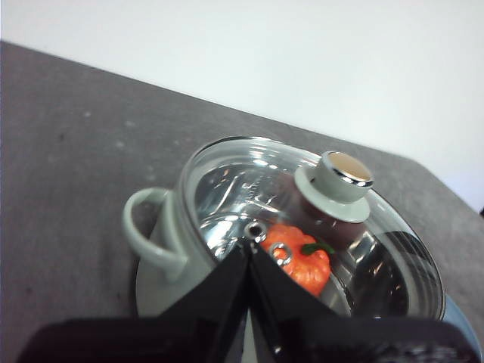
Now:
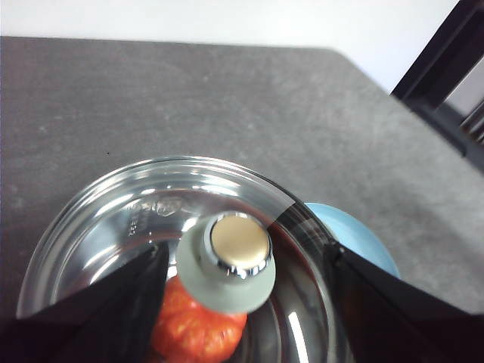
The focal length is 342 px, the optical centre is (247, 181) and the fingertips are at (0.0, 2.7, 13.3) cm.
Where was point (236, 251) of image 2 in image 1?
[345, 169]
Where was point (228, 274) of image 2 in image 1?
[340, 177]
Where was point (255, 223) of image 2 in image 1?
[359, 164]
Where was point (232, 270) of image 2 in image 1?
[343, 176]
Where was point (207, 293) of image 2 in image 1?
[318, 197]
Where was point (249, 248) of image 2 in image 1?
[355, 171]
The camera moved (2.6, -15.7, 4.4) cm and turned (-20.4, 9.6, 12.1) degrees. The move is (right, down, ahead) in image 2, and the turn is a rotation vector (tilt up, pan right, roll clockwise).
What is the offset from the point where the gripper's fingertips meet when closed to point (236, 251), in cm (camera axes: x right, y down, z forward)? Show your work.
Same point in image 1: (345, 169)
Lens distortion: small
Without the rotation = (345, 169) rotated by (20.4, -9.6, -12.1) degrees = (273, 27)
Parallax in y = 27 - 251 = -224 px
Pixels from centre = 27 - 181 = -154 px
Depth = (focal length * move down - pixels from centre * move ahead) / parallax = (342 * (-15.7) - (-154) * 4.4) / (-224) = (-5369.4 - (-677.6)) / (-224) = -4691.8 / (-224) = 20.9 cm
Right of the camera = (x - centre x) * depth / focal length = (236 - 247) * 20.9 / 342 = -0.7 cm
Down from the camera = (y - centre y) * depth / focal length = (251 - 181) * 20.9 / 342 = 4.3 cm
From the fingertips = (right, down, depth) - fingertips = (-0.7, 4.3, 20.9) - (0.0, 2.7, 13.3) = (-0.7, 1.6, 7.6) cm
Is that point where the fingertips would close? no
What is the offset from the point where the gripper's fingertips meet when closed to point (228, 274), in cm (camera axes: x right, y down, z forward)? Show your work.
Same point in image 1: (340, 177)
Lens distortion: small
Without the rotation = (340, 177) rotated by (20.4, -9.6, -12.1) degrees = (269, 37)
Parallax in y = 37 - 274 = -237 px
Pixels from centre = 37 - 181 = -144 px
Depth = (focal length * move down - pixels from centre * move ahead) / parallax = (342 * (-15.7) - (-144) * 4.4) / (-237) = (-5369.4 - (-633.6)) / (-237) = -4735.8 / (-237) = 20.0 cm
Right of the camera = (x - centre x) * depth / focal length = (228 - 247) * 20.0 / 342 = -1.1 cm
Down from the camera = (y - centre y) * depth / focal length = (274 - 181) * 20.0 / 342 = 5.4 cm
From the fingertips = (right, down, depth) - fingertips = (-1.1, 5.4, 20.0) - (0.0, 2.7, 13.3) = (-1.1, 2.7, 6.7) cm
Is that point where the fingertips would close? no
